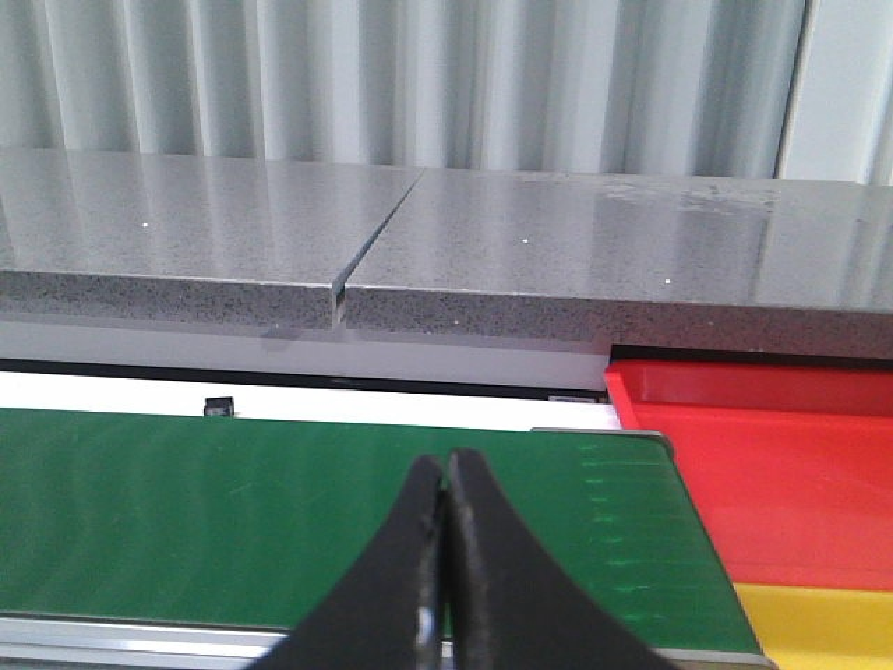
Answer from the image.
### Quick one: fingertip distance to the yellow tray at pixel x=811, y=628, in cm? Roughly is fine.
It's 30 cm.

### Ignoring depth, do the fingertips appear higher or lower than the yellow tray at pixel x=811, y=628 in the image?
In the image, the fingertips appear higher than the yellow tray at pixel x=811, y=628.

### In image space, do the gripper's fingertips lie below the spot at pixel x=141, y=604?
No.

